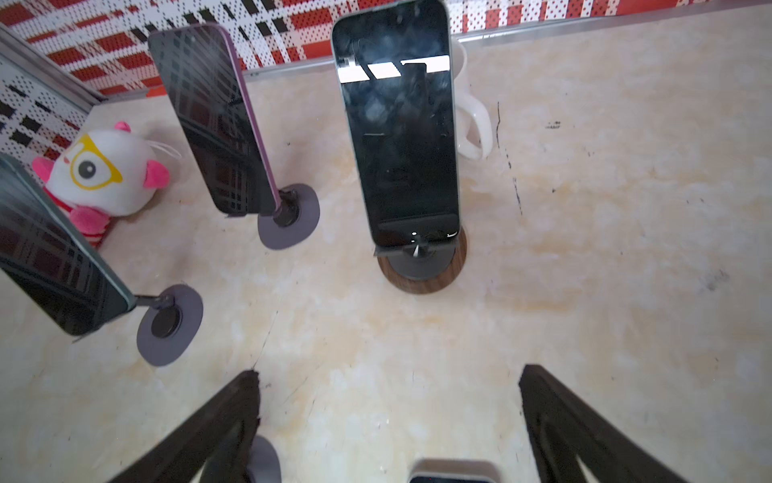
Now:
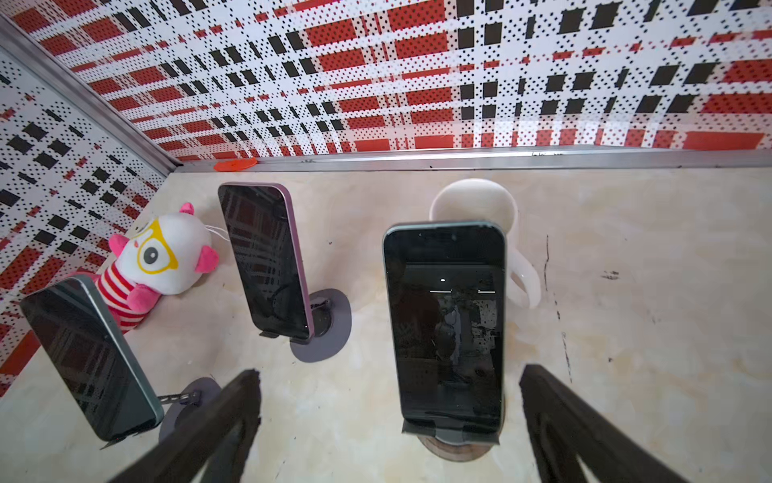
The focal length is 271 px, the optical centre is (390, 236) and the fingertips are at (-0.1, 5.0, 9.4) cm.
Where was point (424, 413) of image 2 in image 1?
[393, 221]
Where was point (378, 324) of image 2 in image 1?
[347, 204]
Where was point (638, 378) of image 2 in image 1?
[576, 200]
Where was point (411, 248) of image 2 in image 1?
[361, 42]
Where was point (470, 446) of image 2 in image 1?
[438, 277]
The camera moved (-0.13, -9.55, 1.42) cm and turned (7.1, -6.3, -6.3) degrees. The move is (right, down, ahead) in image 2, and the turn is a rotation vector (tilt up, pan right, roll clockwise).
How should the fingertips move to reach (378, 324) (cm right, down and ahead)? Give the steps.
Match in image 1: (347, 204)
Lens distortion: small, but non-square pixels can throw off triangulation
Depth by eye: about 31.7 cm
Right of the camera: about -1.5 cm
Down from the camera: about 9.7 cm
From the fingertips = (right, down, depth) - fingertips = (-1.5, 9.7, 31.7) - (-0.1, 5.0, 9.4) = (-1.4, 4.7, 22.3) cm
Between the fingers? no
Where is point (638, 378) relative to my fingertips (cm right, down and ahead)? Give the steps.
Match in image 1: (576, 200)
Lens distortion: small, but non-square pixels can throw off triangulation
Depth by eye: about 23.4 cm
Right of the camera: about 21.5 cm
Down from the camera: about 11.6 cm
From the fingertips = (right, down, depth) - fingertips = (21.5, 11.6, 23.4) - (-0.1, 5.0, 9.4) = (21.6, 6.6, 14.0) cm
Between the fingers? no
